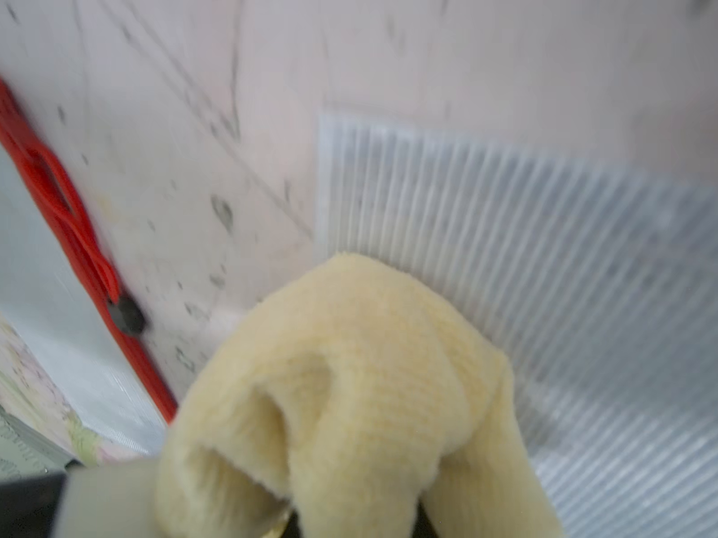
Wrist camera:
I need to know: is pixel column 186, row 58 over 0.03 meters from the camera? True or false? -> true
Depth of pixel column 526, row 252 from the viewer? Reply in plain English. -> Depth: 0.063 meters.
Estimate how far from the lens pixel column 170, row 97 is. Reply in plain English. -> 0.077 meters, roughly.
